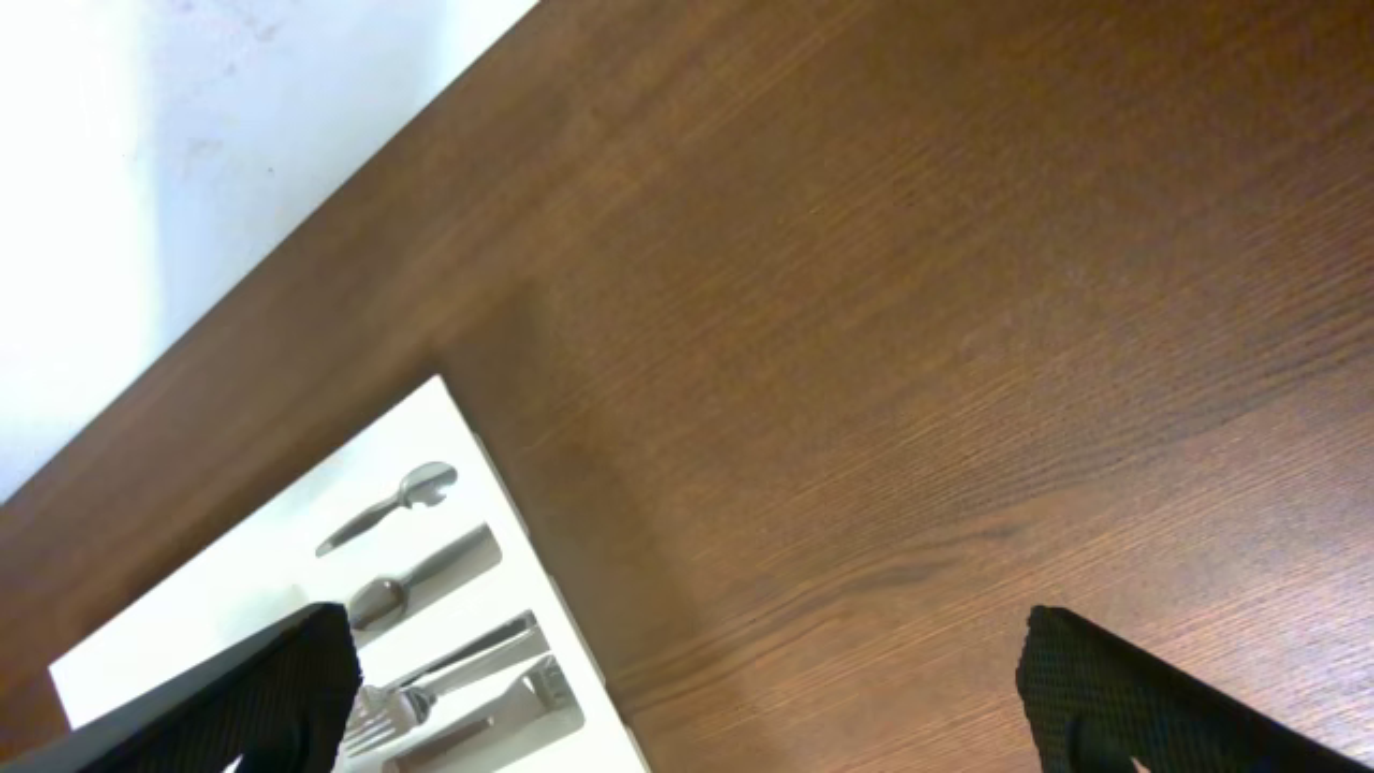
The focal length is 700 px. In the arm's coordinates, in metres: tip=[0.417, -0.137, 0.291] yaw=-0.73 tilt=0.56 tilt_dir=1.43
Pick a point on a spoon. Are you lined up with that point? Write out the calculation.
Spoon: at (421, 490)
Where the gripper would land: (863, 464)
Gap right in the image ≈ -0.286 m
Gap up in the image ≈ -0.027 m
Image right, in the arm's axes = (cos(yaw), sin(yaw)) = (cos(-0.73), sin(-0.73)) = (0.745, -0.667)
Image up, in the arm's axes = (-sin(yaw), cos(yaw)) = (0.667, 0.745)
Move = gap right × image right + gap up × image up = -0.286 × (0.745, -0.667) + (-0.027) × (0.667, 0.745) = (-0.231, 0.171) m
Goal = tip + move = (0.417, -0.137) + (-0.231, 0.171) = (0.186, 0.034) m
Length of the move = √((-0.231)² + 0.171²) = 0.287 m
Lined up (within 0.02 m)? 0.287 ≥ 0.02, so no
